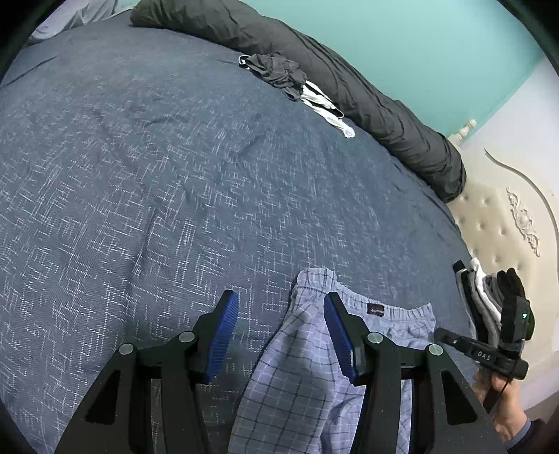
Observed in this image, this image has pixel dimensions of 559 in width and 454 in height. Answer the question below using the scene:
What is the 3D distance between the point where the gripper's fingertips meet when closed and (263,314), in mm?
34

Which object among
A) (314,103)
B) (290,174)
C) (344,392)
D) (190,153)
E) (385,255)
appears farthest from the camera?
(314,103)

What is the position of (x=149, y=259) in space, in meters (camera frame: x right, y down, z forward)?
(-0.087, 0.013, 0.125)

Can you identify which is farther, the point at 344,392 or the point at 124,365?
the point at 344,392

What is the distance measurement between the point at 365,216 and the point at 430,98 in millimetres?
1083

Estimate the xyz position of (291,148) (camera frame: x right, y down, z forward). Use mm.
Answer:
(18, -140, 309)

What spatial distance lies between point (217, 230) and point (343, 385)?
0.168 metres

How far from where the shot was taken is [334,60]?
59.2 centimetres

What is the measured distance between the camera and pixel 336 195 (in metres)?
0.308

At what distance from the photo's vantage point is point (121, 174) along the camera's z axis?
0.438 feet

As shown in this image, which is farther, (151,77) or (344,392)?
(151,77)

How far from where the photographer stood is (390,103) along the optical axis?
728 millimetres

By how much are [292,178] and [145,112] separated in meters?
0.201

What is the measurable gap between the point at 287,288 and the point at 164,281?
0.098 metres

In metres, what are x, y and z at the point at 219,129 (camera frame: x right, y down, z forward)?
(-0.074, -0.136, 0.233)

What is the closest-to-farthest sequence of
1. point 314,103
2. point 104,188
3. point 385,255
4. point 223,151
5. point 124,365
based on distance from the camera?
point 124,365 → point 104,188 → point 223,151 → point 385,255 → point 314,103

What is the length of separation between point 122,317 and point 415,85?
132.1 centimetres

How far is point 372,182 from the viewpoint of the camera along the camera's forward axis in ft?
1.508

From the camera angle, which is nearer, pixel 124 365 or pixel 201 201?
pixel 124 365

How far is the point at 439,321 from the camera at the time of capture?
1.112ft

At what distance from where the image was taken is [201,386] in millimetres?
105

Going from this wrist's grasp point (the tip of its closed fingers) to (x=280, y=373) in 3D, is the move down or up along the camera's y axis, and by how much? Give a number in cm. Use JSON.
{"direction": "down", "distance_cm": 6.0}

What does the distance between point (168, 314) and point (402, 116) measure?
106.6 cm

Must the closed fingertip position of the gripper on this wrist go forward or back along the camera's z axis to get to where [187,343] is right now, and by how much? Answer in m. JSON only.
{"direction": "back", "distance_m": 0.061}

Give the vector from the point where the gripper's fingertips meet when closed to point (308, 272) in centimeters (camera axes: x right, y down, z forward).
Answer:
(2.6, -0.6, 5.8)

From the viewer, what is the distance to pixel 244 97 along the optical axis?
322 mm

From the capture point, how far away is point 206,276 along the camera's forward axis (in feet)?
0.472
